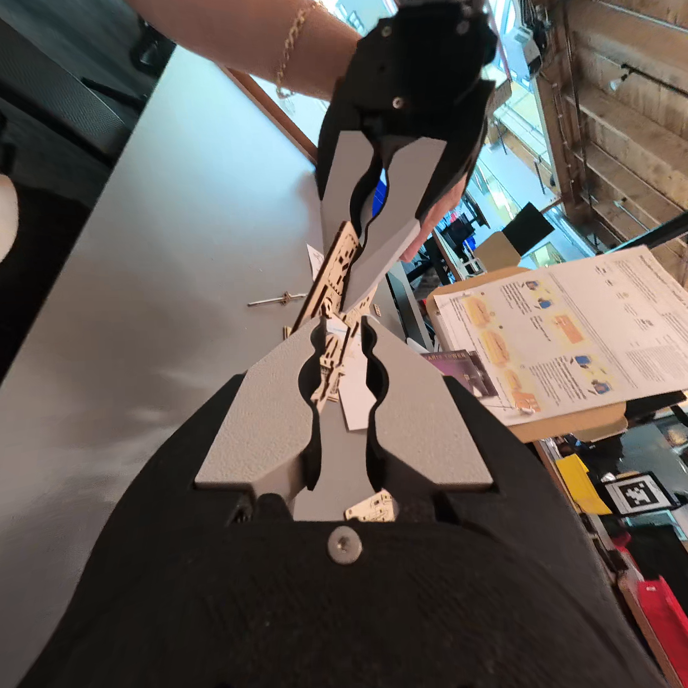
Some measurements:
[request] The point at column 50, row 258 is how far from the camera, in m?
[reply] 0.256 m
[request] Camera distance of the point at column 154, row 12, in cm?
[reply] 22.5 cm
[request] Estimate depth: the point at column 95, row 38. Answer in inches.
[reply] 58.0 in
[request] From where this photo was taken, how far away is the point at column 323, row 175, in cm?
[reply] 17.0 cm
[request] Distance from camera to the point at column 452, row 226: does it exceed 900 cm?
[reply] no
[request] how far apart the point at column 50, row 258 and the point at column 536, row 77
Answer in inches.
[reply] 265.5 in
